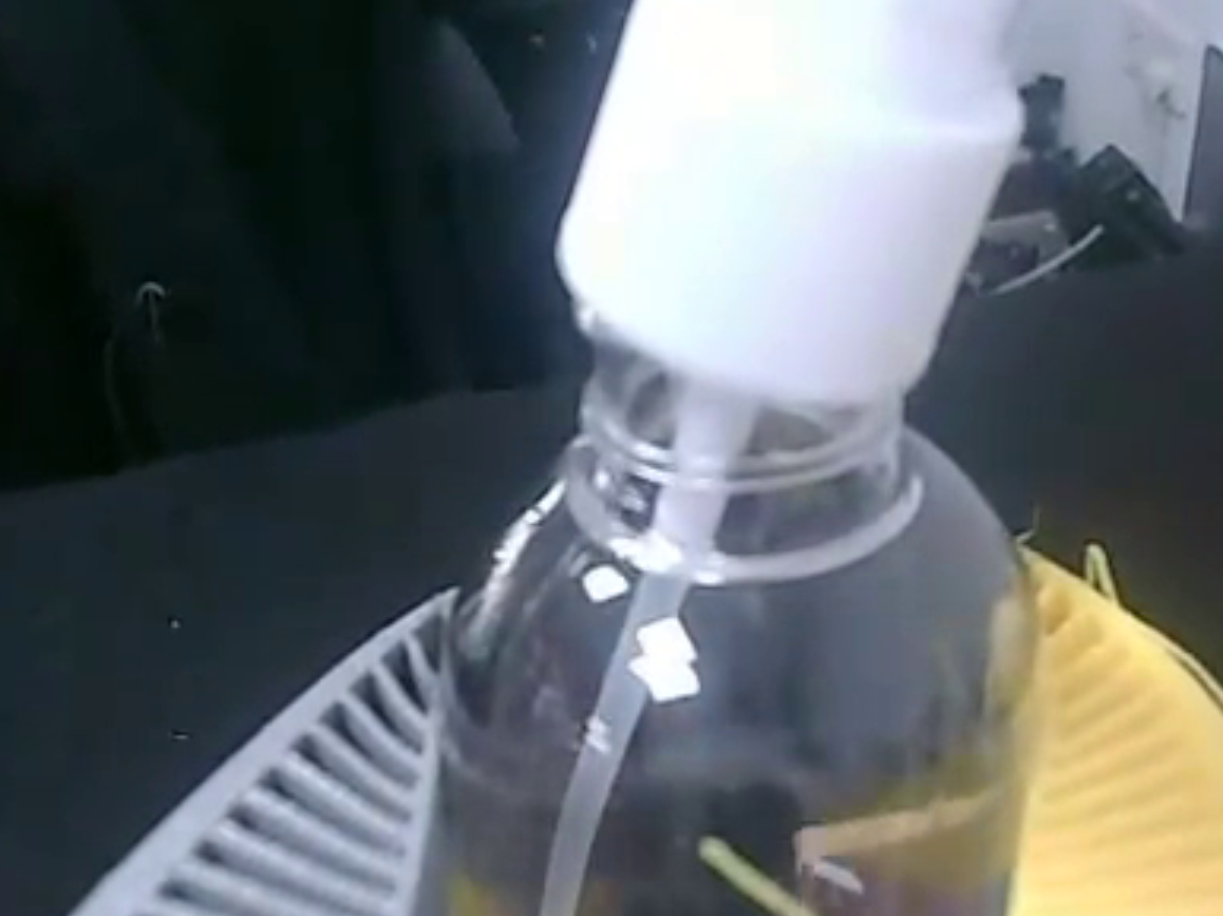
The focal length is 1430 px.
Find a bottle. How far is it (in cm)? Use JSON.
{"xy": [828, 657], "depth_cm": 9.1}
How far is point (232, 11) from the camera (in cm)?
58.8
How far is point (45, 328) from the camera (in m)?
0.579
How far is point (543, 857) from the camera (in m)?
0.094
